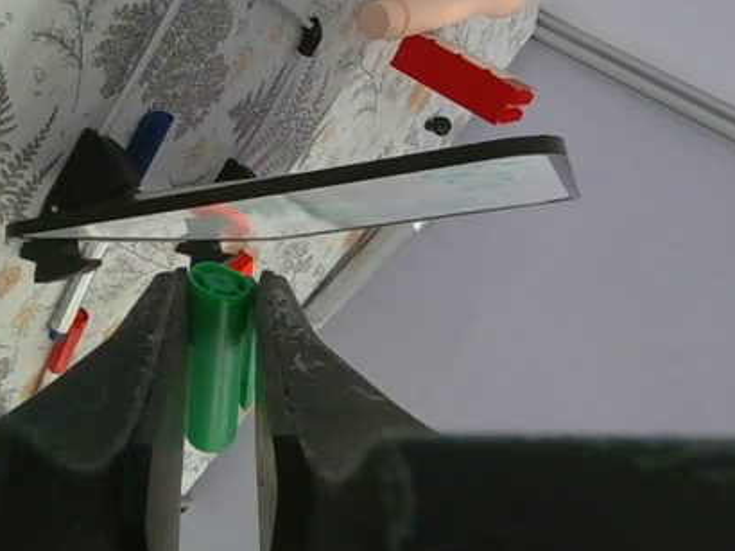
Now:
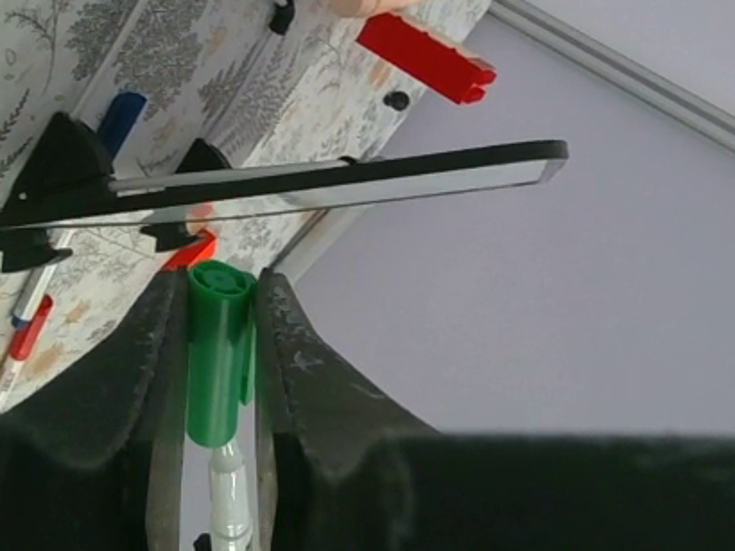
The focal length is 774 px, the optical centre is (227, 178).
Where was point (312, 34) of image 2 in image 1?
[344, 58]
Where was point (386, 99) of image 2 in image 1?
[427, 124]
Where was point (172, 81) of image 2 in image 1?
[201, 101]
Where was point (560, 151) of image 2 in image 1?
[557, 146]
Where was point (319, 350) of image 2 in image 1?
on the gripper
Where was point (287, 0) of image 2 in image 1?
[314, 23]
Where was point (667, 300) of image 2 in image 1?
[729, 327]
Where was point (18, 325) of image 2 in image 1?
[55, 338]
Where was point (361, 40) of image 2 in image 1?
[395, 63]
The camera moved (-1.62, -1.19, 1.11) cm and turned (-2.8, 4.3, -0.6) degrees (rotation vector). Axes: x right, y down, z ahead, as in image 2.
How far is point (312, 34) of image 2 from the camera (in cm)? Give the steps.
Same point in image 1: (344, 58)
Lens distortion: small
Without the rotation = (344, 58) rotated by (2.8, -4.3, 0.6) degrees = (287, 21)
Disparity in x = 287 − 312 = -25 px
Pixels from centre = 287 − 227 = 60 px
Depth = (focal length × move right − pixels from centre × move ahead) ÷ disparity = (774 × (-1.62) − 60 × 1.11) ÷ (-25) = (-1253.88 − 66.6) ÷ (-25) = -1320.48 ÷ (-25) = 52.8 cm
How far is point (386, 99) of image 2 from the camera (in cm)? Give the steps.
Same point in image 1: (427, 124)
Lens distortion: small
Without the rotation = (427, 124) rotated by (2.8, -4.3, 0.6) degrees = (368, 89)
Disparity in x = 368 − 386 = -18 px
Pixels from centre = 368 − 227 = 141 px
Depth = (focal length × move right − pixels from centre × move ahead) ÷ disparity = (774 × (-1.62) − 141 × 1.11) ÷ (-18) = (-1253.88 − 156.51) ÷ (-18) = -1410.39 ÷ (-18) = 78.4 cm
